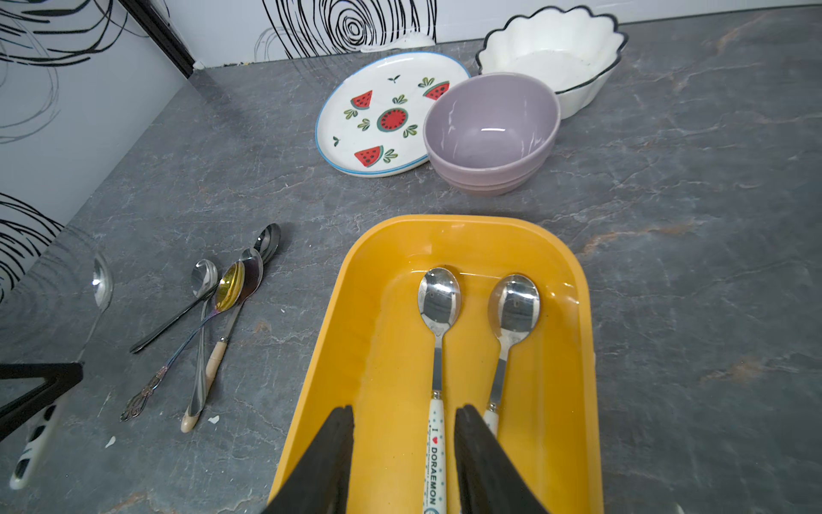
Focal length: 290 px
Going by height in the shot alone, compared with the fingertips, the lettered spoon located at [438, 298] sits higher.
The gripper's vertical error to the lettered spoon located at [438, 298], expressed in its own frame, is 4.7 cm down.
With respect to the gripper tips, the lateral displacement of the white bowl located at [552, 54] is 17.4 cm right.
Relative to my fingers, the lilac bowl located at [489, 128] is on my right.
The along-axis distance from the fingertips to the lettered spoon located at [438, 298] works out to 13.6 cm.
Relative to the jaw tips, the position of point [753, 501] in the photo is lower.
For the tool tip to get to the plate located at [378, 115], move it 3.6 cm left, 7.3 cm up and 35.7 cm forward.
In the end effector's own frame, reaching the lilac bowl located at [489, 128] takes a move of 8.5 cm right, 6.6 cm up and 25.2 cm forward.
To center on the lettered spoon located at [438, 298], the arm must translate right.
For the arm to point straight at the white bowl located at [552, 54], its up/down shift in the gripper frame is 13.6 cm up.
